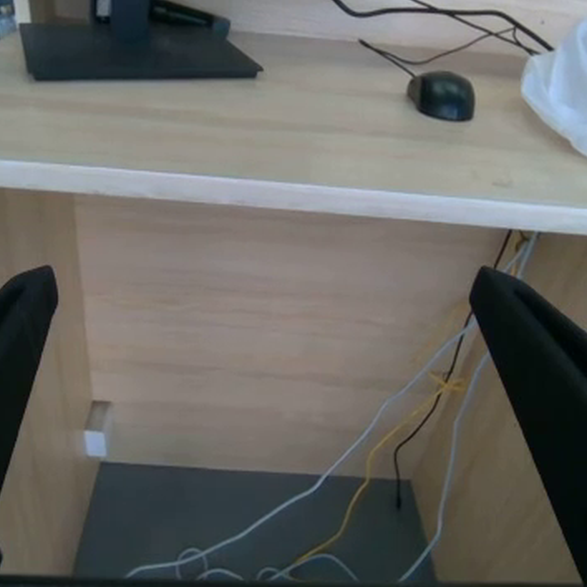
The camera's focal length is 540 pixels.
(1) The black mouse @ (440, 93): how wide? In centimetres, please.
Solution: 5.5 cm
